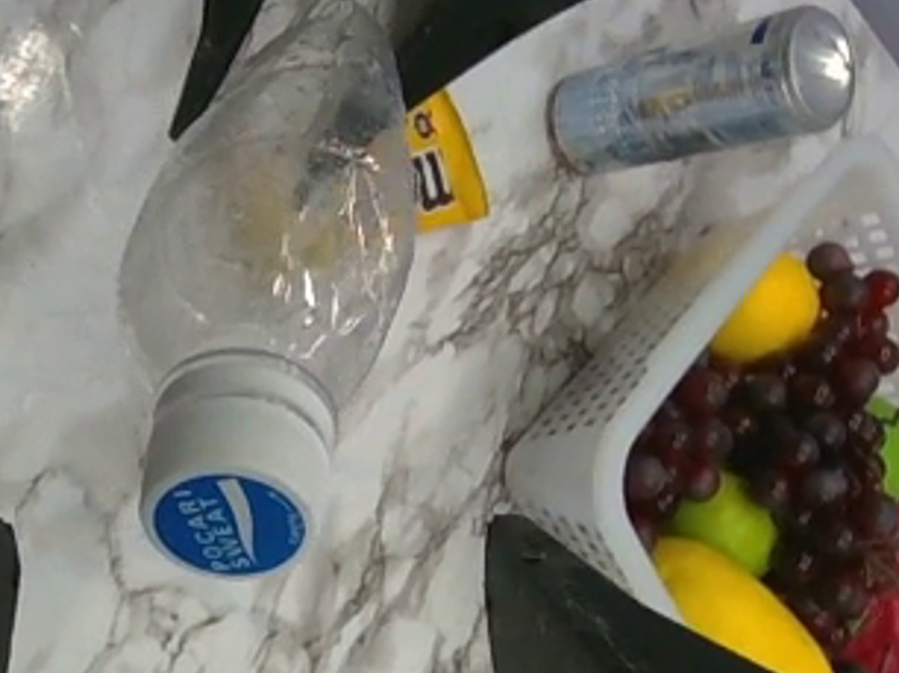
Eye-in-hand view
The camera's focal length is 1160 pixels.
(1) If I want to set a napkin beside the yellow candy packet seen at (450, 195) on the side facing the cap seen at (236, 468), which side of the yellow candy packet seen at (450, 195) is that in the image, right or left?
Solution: Left
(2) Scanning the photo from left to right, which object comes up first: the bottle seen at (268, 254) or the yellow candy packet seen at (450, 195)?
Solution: The bottle
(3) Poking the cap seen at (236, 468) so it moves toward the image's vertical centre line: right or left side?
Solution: Left
